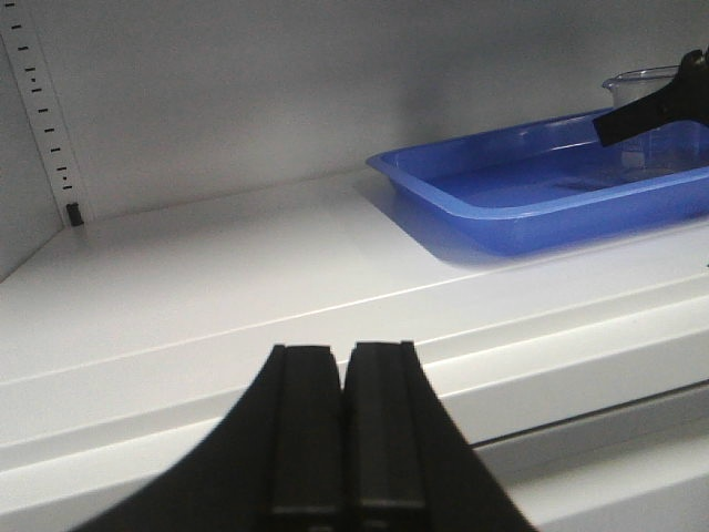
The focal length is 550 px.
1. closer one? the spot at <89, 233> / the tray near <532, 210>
The tray near <532, 210>.
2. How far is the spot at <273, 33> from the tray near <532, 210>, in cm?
Around 39.7 cm.
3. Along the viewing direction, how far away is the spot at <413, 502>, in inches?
Around 2.8 in.
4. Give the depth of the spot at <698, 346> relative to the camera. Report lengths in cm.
Around 22.3 cm.
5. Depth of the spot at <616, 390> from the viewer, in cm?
Around 22.0 cm.
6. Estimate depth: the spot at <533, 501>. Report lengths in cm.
Around 23.0 cm.
